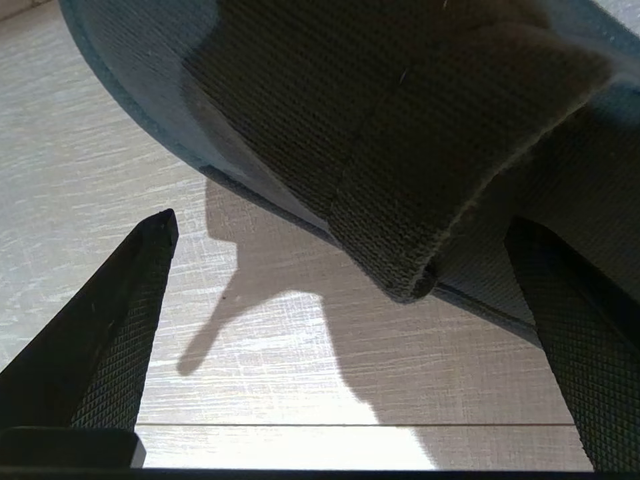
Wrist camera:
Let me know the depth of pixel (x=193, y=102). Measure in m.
0.121 m
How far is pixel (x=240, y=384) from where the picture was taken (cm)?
19.1 cm
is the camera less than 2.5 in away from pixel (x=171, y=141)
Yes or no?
no
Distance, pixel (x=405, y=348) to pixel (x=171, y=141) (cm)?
11.7 cm
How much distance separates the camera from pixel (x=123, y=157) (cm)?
16.9 cm
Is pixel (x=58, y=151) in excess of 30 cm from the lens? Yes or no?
no
